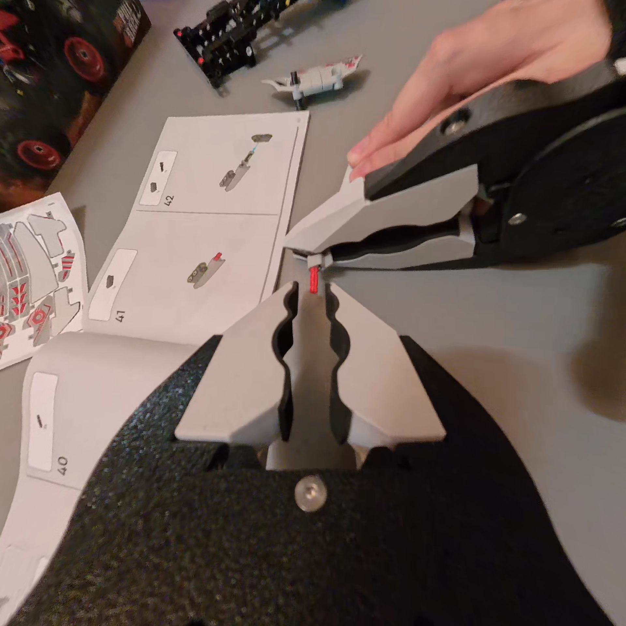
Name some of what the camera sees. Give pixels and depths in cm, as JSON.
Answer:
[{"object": "white sub-assembly", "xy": [315, 79], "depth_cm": 19.9}, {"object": "open instruction booklet", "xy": [216, 210], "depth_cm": 19.3}, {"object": "sticker sheet", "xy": [34, 271], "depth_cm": 19.8}, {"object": "short red pin", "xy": [314, 279], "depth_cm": 14.9}, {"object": "grey table", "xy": [440, 338], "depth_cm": 14.7}]

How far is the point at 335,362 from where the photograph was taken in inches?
5.94

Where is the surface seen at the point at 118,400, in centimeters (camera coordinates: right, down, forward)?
(-10.1, 4.6, 13.7)

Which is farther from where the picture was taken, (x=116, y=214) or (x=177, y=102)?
(x=177, y=102)

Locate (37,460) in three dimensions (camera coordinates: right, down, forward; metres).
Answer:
(-0.153, 0.082, 0.146)

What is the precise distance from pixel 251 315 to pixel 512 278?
14.8 centimetres

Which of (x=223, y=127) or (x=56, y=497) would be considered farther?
(x=223, y=127)

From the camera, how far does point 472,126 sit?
8.1 cm

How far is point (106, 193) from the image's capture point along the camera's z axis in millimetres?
214

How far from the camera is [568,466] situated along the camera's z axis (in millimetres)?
122

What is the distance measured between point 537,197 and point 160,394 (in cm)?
14.5

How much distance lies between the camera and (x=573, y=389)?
0.428 feet

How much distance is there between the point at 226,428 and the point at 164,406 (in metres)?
0.020

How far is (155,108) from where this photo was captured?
0.781 feet

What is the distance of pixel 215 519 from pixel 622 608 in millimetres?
174

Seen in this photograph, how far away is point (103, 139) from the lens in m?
0.235

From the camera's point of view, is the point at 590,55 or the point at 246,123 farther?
the point at 246,123

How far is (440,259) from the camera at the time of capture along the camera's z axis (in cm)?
14.5
